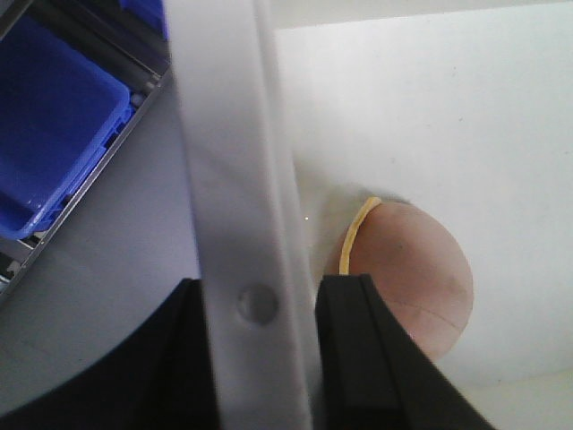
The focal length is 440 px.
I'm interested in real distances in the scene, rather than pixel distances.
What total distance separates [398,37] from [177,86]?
0.27 meters

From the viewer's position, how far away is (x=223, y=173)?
7.2cm

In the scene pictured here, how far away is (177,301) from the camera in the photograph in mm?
95

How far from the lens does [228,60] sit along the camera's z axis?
0.237 ft

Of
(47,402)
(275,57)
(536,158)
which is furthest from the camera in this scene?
(536,158)

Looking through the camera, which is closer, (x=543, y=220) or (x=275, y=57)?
(x=275, y=57)

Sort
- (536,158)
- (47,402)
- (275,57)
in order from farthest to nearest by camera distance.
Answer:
(536,158)
(275,57)
(47,402)

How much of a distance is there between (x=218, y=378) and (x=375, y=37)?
0.28 meters

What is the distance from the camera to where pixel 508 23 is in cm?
32.1

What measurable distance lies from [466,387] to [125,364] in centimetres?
31.0

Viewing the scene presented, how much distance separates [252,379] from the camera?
0.07m

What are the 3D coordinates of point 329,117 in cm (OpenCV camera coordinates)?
(3.8, -5.4, 30.4)

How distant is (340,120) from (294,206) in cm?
23.7

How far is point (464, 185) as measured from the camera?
0.32m

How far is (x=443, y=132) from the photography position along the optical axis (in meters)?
0.32

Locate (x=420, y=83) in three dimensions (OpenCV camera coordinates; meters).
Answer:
(0.102, -0.079, 0.312)

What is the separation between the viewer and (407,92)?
12.25 inches

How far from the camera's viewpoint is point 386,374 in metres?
0.07

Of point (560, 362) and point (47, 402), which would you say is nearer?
point (47, 402)

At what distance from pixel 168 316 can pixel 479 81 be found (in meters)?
0.30

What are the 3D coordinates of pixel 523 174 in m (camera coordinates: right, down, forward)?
(0.181, -0.016, 0.324)

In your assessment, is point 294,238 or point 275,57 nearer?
point 294,238
